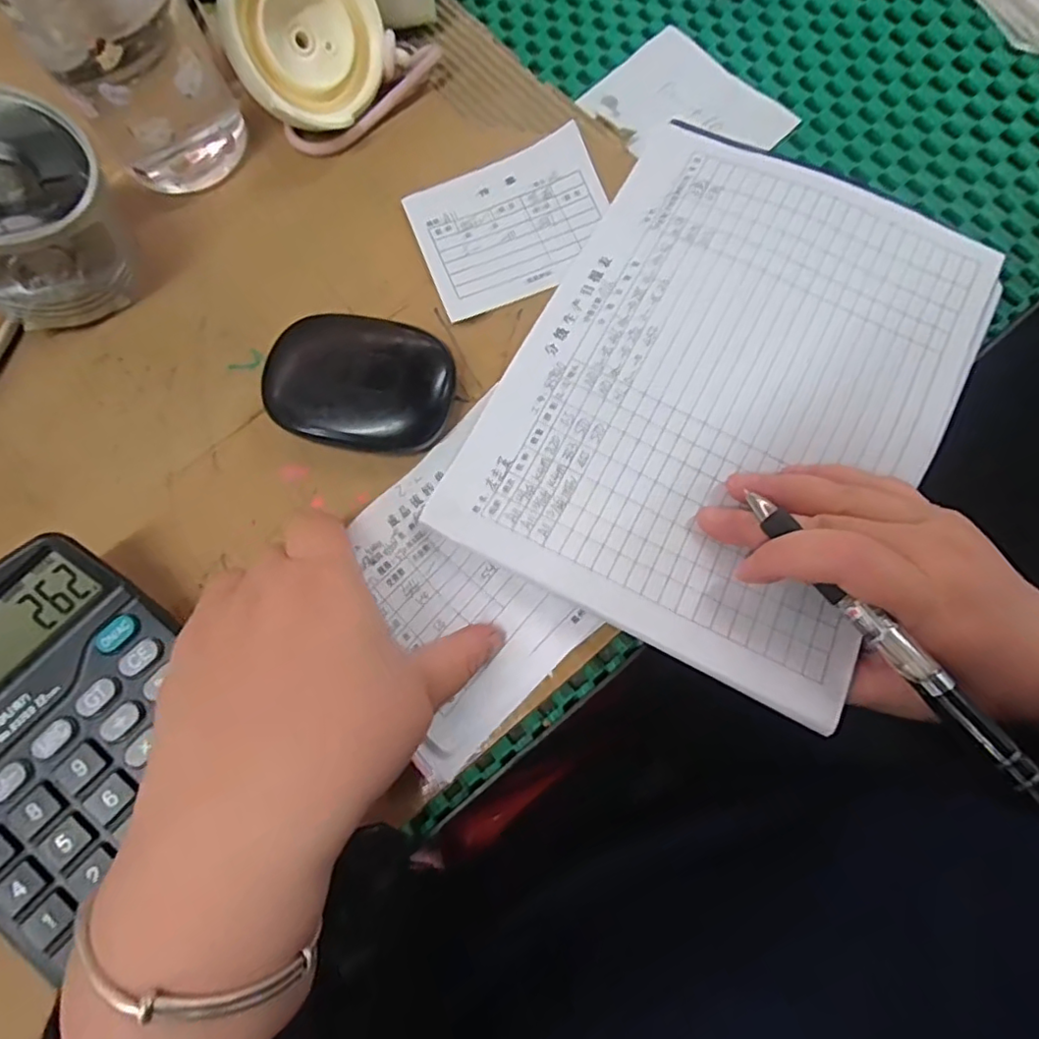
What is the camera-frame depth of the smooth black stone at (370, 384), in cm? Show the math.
Opposite edges: (261, 384), (457, 384)
True size across the line of sight: about 9.3 cm
Size in pixels = 457 - 261 = 196 px
Focal length: about 600 px
Distance from the camera = focal length * true size / size in pixels = 600 * 9.3 / 196 = 28.5 cm
